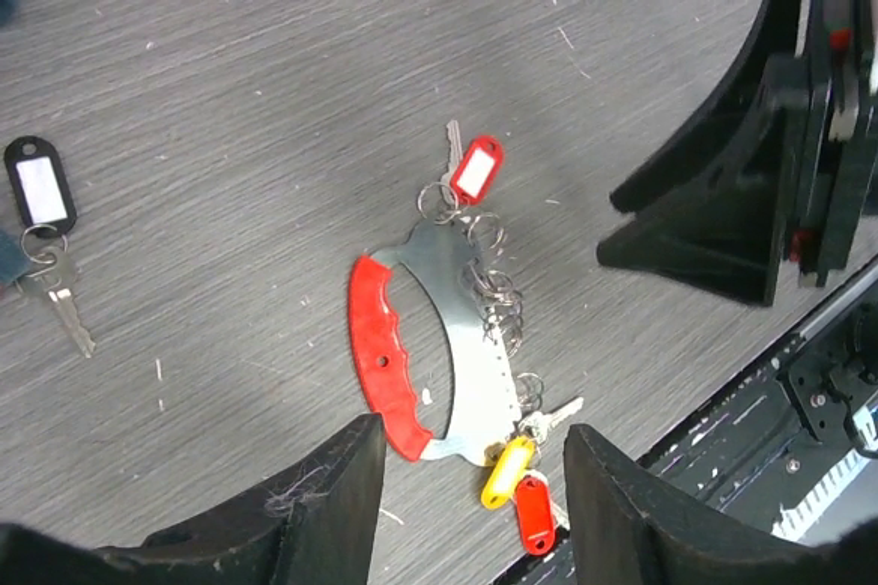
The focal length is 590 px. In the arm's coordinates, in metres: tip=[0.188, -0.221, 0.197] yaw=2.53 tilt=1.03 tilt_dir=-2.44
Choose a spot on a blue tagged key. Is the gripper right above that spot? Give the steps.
Blue tagged key: at (15, 263)
Where the gripper would land: (344, 424)
Error right in the image ≈ -0.145 m
Error up in the image ≈ 0.068 m
Image right, in the arm's axes = (cos(yaw), sin(yaw)) = (cos(2.53), sin(2.53)) = (-0.819, 0.574)
Image up, in the arm's axes = (-sin(yaw), cos(yaw)) = (-0.574, -0.819)
Move = error right · image right + error up · image up = -0.145 · (-0.819, 0.574) + 0.068 · (-0.574, -0.819) = (0.080, -0.139) m
New position = tip + move = (0.188, -0.221) + (0.080, -0.139) = (0.268, -0.360) m
Length of the move = √(0.080² + (-0.139)²) = 0.160 m
Lined up (within 0.02 m)? 0.160 ≥ 0.02, so no
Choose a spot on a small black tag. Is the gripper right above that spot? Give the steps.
Small black tag: at (35, 169)
Where the gripper would land: (344, 424)
Error right in the image ≈ -0.146 m
Error up in the image ≈ 0.116 m
Image right, in the arm's axes = (cos(yaw), sin(yaw)) = (cos(2.53), sin(2.53)) = (-0.819, 0.574)
Image up, in the arm's axes = (-sin(yaw), cos(yaw)) = (-0.574, -0.819)
Move = error right · image right + error up · image up = -0.146 · (-0.819, 0.574) + 0.116 · (-0.574, -0.819) = (0.053, -0.179) m
New position = tip + move = (0.188, -0.221) + (0.053, -0.179) = (0.241, -0.400) m
Length of the move = √(0.053² + (-0.179)²) = 0.187 m
Lined up (within 0.02 m)? 0.187 ≥ 0.02, so no
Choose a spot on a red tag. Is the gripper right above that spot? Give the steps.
Red tag: at (472, 179)
Where the gripper would land: (344, 424)
Error right in the image ≈ 0.071 m
Error up in the image ≈ 0.148 m
Image right, in the arm's axes = (cos(yaw), sin(yaw)) = (cos(2.53), sin(2.53)) = (-0.819, 0.574)
Image up, in the arm's axes = (-sin(yaw), cos(yaw)) = (-0.574, -0.819)
Move = error right · image right + error up · image up = 0.071 · (-0.819, 0.574) + 0.148 · (-0.574, -0.819) = (-0.143, -0.080) m
New position = tip + move = (0.188, -0.221) + (-0.143, -0.080) = (0.045, -0.301) m
Length of the move = √((-0.143)² + (-0.080)²) = 0.164 m
Lined up (within 0.02 m)? 0.164 ≥ 0.02, so no
